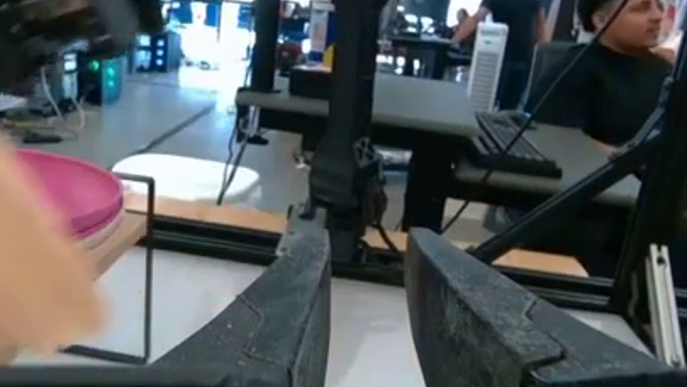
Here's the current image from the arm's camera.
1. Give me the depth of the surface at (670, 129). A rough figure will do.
64cm.
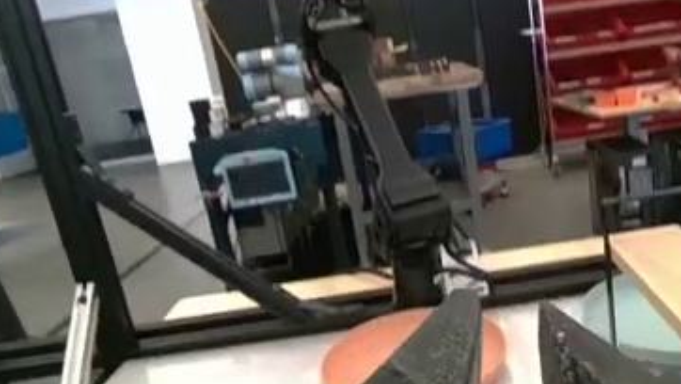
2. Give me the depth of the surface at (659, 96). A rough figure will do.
282cm.
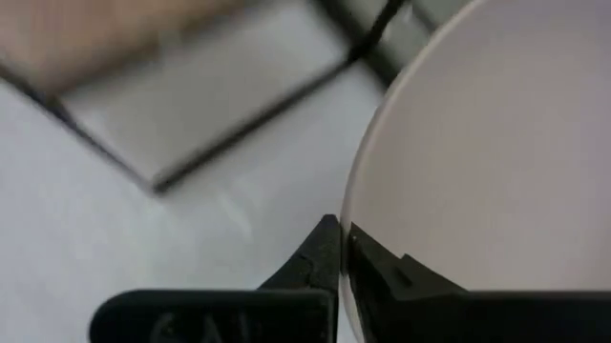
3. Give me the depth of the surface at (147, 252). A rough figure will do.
19cm.
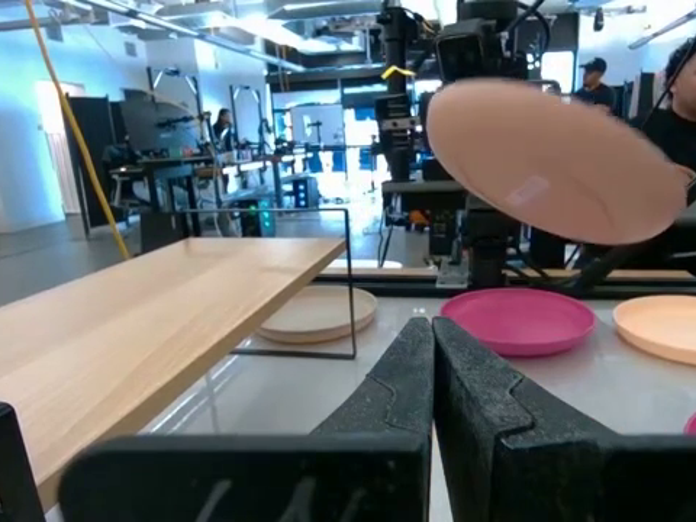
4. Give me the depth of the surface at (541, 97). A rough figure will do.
27cm.
